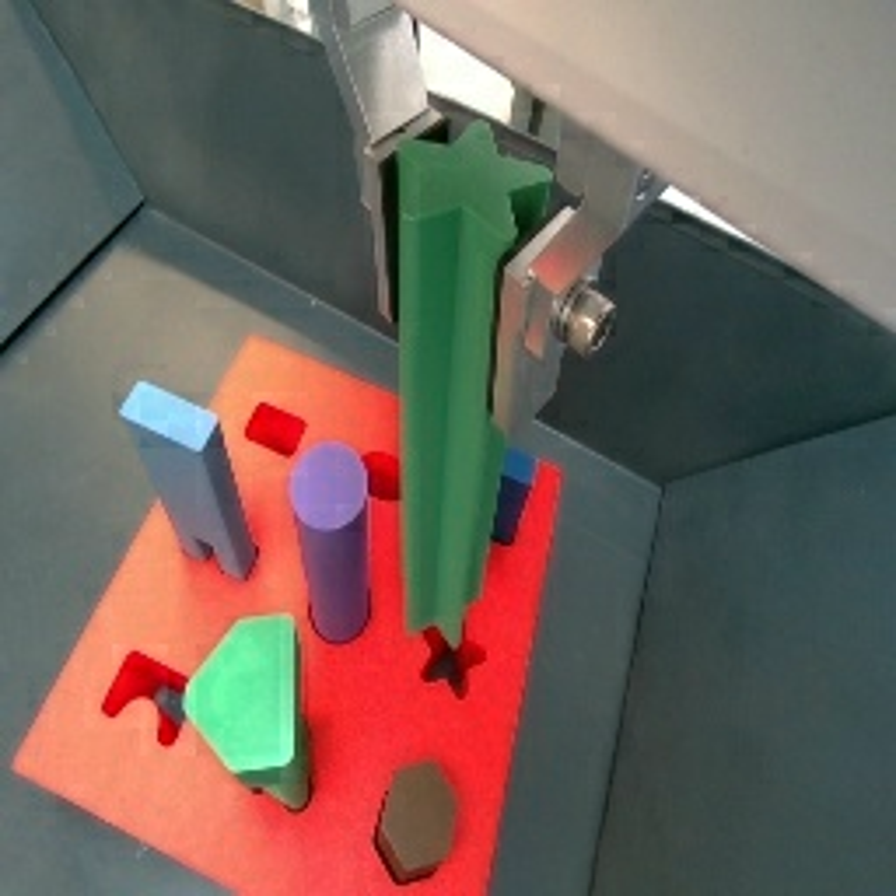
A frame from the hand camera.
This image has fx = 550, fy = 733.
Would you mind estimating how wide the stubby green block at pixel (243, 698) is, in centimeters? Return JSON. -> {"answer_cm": 3.6}
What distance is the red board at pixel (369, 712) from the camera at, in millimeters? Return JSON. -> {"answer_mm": 287}
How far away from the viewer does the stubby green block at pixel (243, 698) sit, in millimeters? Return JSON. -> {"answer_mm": 188}
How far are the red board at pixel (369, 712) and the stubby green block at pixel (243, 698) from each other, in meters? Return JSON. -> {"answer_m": 0.112}
